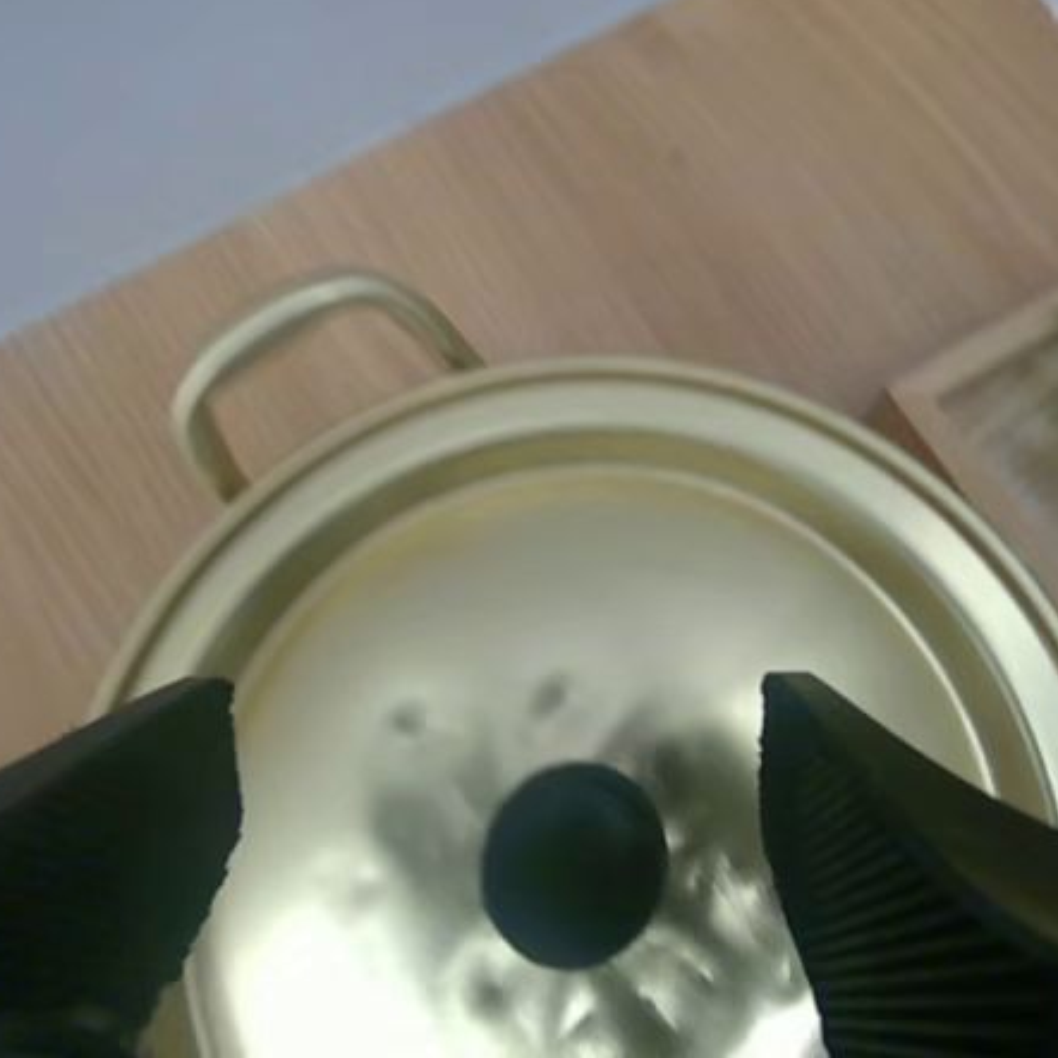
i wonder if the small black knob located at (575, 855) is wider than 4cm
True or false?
false
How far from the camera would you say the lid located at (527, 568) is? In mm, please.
Estimated at 166mm.
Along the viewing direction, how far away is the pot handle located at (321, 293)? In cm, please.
Its depth is about 16.1cm.
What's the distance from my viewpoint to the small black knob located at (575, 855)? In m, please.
It's roughly 0.125m from the lens.
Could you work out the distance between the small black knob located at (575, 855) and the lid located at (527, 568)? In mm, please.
Somewhere around 54mm.
